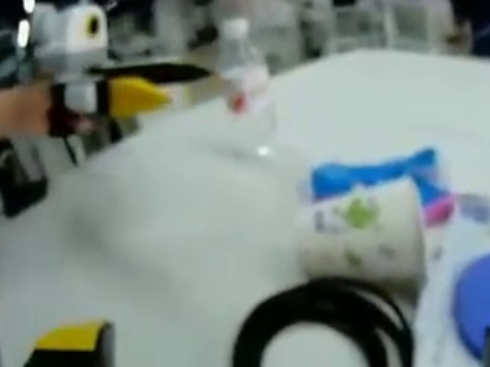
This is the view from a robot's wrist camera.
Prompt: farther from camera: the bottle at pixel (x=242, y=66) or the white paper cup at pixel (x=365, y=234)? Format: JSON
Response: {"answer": "bottle"}

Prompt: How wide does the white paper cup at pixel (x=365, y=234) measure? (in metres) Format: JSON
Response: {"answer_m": 0.081}

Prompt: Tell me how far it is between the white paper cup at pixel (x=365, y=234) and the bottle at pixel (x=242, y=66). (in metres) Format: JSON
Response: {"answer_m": 0.267}

